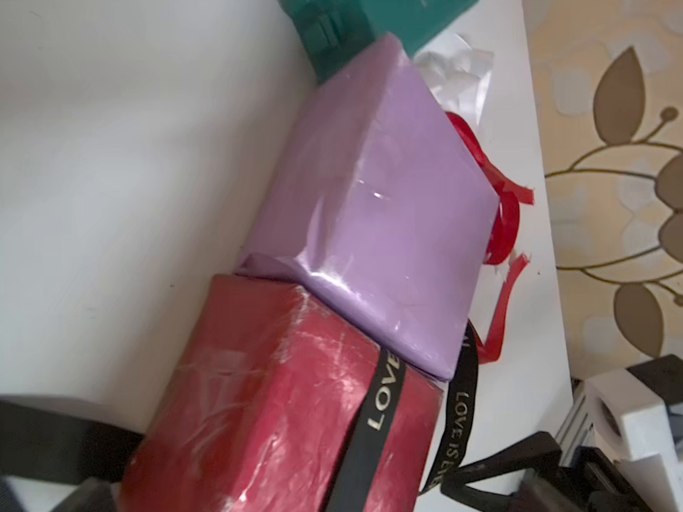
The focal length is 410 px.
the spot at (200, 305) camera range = 8.6 in
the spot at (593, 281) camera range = 25.7 in
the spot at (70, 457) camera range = 6.7 in
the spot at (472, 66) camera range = 15.4 in
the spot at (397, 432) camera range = 8.6 in
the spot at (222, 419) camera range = 6.3 in
